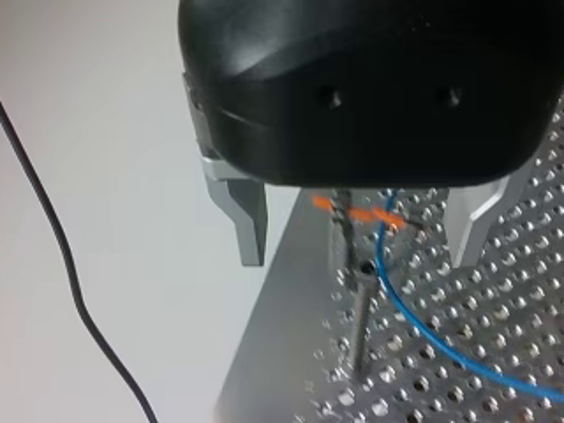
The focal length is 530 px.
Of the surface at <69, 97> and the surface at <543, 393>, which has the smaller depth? the surface at <543, 393>
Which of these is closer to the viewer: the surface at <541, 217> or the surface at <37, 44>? the surface at <541, 217>
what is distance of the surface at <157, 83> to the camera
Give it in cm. about 47.0 cm
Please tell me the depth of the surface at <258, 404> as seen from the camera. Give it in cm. about 31.1 cm
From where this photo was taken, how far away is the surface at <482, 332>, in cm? about 32.4 cm
